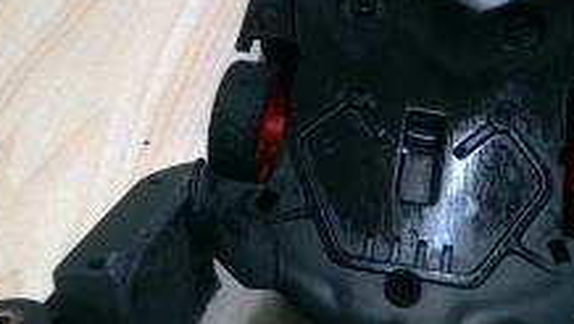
Is point (156, 22) more remote from the camera than point (169, 277)? Answer: Yes
How far away from the viewer does point (414, 280) sit? Answer: Depth: 7.4 cm.
How far is point (156, 22) to point (530, 111)? Answer: That's roughly 11.1 cm.
